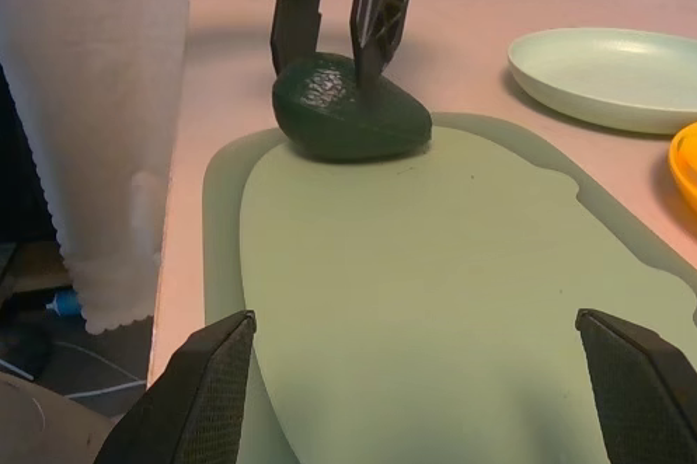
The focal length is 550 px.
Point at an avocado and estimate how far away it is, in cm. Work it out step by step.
Position in the image: (337, 121)
Endpoints: (274, 107), (424, 107)
Size in pixels = 424 - 274 = 150 px
True size ≈ 8.6 cm
Distance = focal length · true size / size in pixels = 550 · 8.6 / 150 = 31.5 cm
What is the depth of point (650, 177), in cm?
32.0
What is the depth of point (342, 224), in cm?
27.1
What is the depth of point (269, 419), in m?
0.184
